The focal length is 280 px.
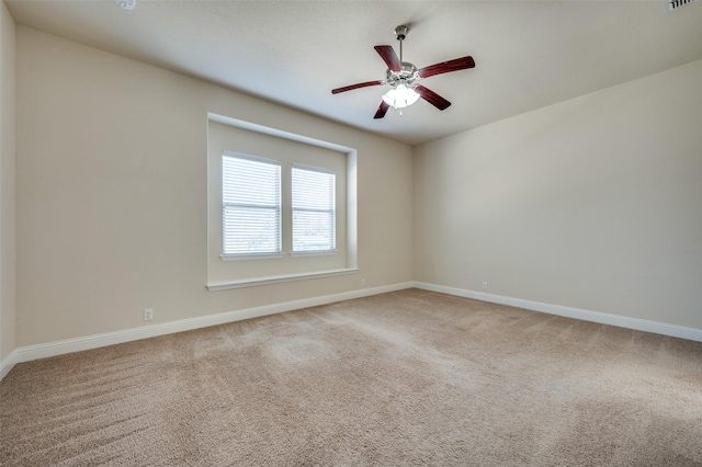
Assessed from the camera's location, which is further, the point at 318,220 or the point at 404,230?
the point at 404,230

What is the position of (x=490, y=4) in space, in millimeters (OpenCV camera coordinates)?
(1155, -1888, 2348)

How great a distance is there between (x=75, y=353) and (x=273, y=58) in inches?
141

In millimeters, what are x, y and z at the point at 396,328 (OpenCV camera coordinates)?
(573, 1195, 3582)

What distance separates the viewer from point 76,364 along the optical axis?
254 cm

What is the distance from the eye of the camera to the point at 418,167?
6.13 metres

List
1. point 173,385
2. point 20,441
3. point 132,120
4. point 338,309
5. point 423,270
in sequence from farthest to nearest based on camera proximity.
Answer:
point 423,270, point 338,309, point 132,120, point 173,385, point 20,441

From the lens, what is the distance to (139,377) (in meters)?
2.33

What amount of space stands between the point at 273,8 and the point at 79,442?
3.30m

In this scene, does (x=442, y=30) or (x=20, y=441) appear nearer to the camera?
(x=20, y=441)

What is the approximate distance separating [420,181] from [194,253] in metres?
4.50

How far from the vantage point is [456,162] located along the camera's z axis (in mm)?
5434

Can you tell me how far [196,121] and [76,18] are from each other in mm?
1253

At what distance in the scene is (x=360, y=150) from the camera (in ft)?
17.4

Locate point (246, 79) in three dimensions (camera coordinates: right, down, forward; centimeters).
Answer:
(-129, -190, 350)

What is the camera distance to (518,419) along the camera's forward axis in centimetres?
181

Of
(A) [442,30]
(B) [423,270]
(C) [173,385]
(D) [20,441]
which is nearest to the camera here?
(D) [20,441]

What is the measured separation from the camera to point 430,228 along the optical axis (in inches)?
232

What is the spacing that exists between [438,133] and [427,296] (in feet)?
10.2

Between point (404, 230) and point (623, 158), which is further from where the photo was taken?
point (404, 230)

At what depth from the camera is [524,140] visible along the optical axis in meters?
4.52

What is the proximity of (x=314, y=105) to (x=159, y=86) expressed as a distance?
1.92 meters

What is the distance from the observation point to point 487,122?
486 centimetres
